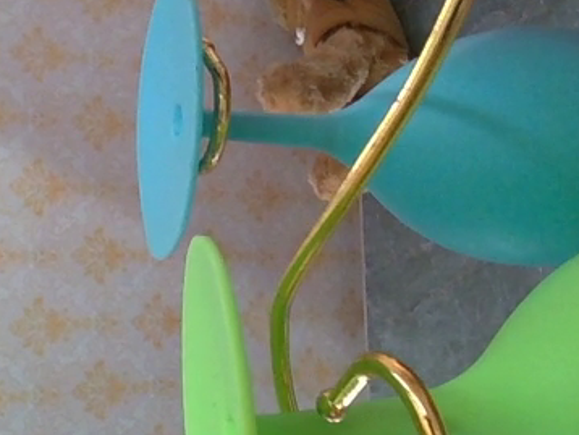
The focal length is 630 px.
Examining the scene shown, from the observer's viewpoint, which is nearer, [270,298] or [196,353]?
[196,353]

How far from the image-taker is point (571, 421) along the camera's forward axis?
0.390ft

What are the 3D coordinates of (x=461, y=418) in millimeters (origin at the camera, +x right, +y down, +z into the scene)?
(33, 38, 121)

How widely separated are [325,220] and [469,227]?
87mm

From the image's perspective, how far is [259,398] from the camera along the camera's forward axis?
72.5 centimetres

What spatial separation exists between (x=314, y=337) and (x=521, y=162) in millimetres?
606

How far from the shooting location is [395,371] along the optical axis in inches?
3.72

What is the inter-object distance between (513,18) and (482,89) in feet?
1.25

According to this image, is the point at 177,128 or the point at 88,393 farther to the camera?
the point at 88,393

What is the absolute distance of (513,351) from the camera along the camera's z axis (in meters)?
0.13

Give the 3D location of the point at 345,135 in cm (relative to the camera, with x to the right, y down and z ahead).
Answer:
(1.6, -2.4, 18.8)

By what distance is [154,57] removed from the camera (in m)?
0.18

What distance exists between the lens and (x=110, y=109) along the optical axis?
68.8 centimetres

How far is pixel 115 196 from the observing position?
0.68m

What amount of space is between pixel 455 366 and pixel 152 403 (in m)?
0.32

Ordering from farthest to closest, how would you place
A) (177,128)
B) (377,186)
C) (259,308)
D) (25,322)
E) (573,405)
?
1. (259,308)
2. (25,322)
3. (377,186)
4. (177,128)
5. (573,405)

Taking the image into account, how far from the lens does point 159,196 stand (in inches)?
6.99

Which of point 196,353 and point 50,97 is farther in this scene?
point 50,97

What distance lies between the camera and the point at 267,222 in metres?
0.76

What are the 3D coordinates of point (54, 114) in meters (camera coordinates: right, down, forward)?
(-0.248, -0.109, 0.662)

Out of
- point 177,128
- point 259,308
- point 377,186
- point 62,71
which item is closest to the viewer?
point 177,128

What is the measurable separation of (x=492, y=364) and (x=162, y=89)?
114 millimetres

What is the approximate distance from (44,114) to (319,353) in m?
0.41
